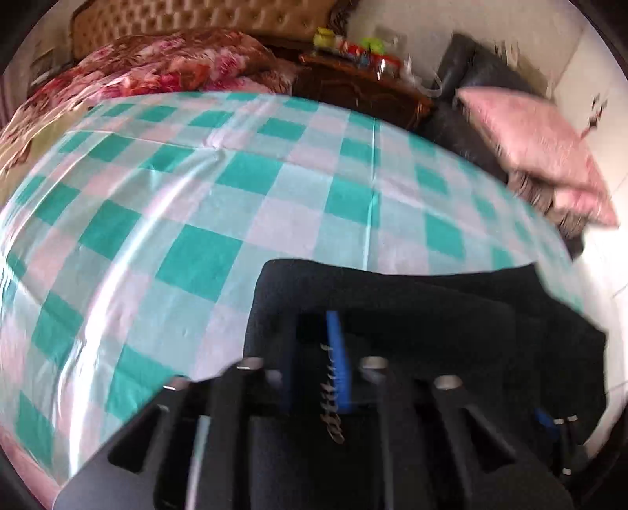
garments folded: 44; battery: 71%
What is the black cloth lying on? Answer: It is lying on a surface covered with a shiny green and white checked sheet.
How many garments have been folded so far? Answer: 44 garments
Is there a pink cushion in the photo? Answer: Yes, there is.
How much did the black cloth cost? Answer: The photo can't show that.
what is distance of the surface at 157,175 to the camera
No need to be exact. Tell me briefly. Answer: In this image, the depth of the surface at 157,175 is roughly 214 millimeters.
